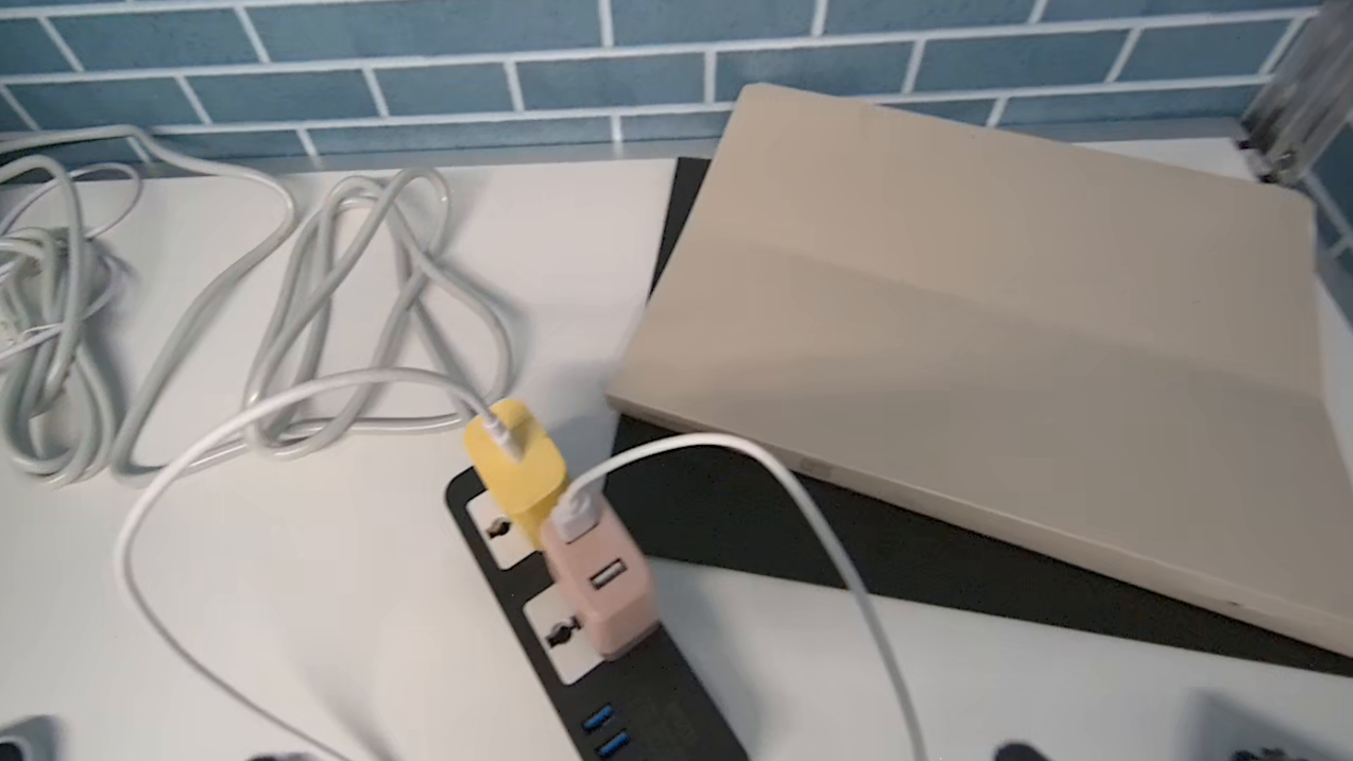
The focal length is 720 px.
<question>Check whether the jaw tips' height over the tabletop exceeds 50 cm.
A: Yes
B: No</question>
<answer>B: No</answer>
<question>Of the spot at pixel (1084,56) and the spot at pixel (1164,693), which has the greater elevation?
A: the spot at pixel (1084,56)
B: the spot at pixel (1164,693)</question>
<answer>A: the spot at pixel (1084,56)</answer>
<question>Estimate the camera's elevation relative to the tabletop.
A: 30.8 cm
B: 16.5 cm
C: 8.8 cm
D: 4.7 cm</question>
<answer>A: 30.8 cm</answer>
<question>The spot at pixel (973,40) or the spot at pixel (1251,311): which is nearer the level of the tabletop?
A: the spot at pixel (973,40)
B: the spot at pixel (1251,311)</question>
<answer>B: the spot at pixel (1251,311)</answer>
